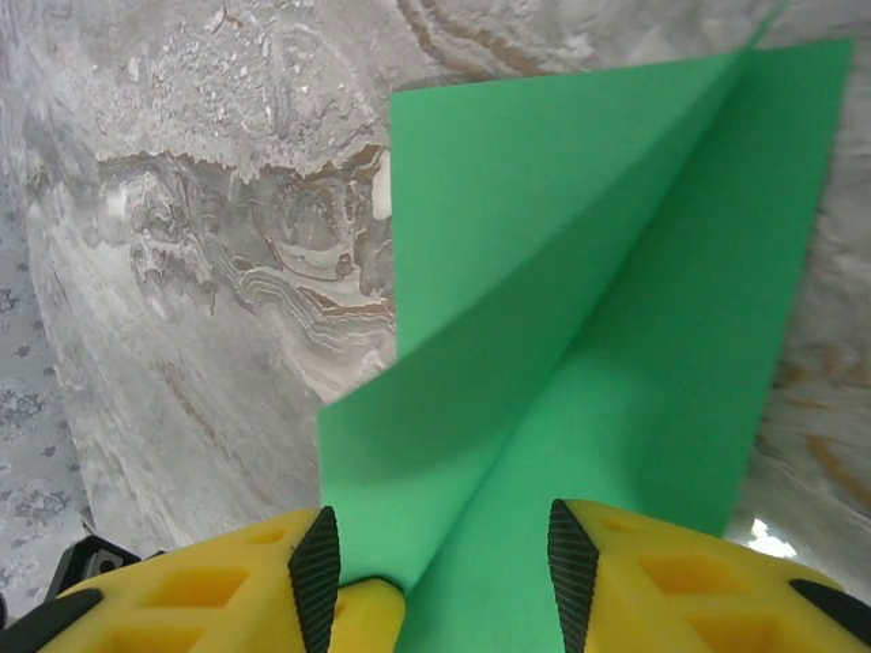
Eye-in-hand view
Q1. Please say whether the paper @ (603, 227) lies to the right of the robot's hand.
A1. Yes

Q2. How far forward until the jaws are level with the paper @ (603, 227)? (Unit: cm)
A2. 2.9 cm

